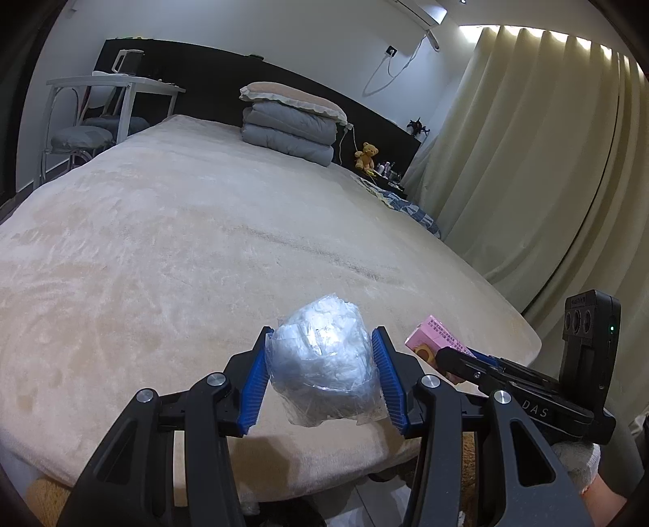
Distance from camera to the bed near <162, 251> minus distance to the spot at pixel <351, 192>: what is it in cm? -85.3
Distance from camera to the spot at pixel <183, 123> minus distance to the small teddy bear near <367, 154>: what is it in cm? -94.9
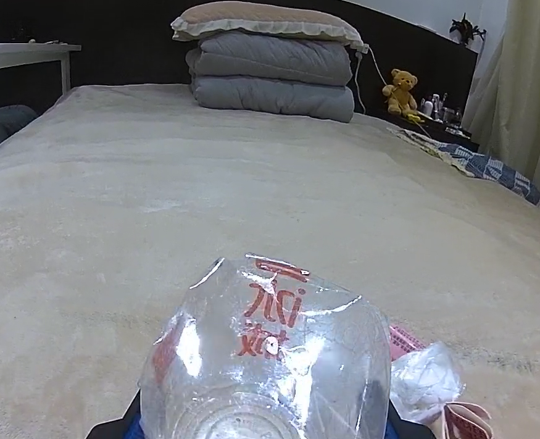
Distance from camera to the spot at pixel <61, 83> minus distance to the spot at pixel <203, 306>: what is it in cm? 138.8
